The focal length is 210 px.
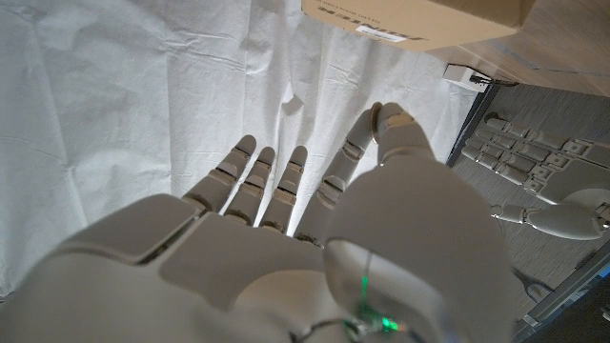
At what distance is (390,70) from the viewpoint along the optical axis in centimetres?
69.6

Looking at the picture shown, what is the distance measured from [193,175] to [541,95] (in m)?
2.208

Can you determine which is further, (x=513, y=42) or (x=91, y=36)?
(x=91, y=36)

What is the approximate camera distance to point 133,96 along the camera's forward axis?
0.498 m

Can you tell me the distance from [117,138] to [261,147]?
36.0cm

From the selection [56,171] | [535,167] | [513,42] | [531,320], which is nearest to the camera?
[535,167]

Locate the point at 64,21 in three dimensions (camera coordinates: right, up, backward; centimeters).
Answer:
(-45.8, 27.8, -40.9)

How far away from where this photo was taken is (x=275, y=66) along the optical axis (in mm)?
568

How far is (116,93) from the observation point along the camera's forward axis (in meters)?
0.486

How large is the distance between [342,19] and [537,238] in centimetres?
199.3

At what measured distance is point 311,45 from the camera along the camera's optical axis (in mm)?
580

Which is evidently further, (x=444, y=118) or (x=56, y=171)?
(x=444, y=118)

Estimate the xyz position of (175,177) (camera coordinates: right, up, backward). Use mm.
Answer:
(-364, -3, -616)

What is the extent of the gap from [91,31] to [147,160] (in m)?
0.272

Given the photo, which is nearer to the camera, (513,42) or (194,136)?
(513,42)

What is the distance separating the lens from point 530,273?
1427mm

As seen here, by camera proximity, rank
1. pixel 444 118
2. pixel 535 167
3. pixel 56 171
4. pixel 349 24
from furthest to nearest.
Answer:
pixel 444 118 → pixel 56 171 → pixel 535 167 → pixel 349 24

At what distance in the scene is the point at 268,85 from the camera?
58.7 centimetres

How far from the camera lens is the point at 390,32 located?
8.34 inches

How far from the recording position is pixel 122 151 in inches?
21.22

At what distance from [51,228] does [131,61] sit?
0.478 meters

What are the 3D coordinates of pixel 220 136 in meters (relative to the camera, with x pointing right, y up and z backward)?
(-0.229, 0.105, -0.603)

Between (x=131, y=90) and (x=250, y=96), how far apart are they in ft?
0.895
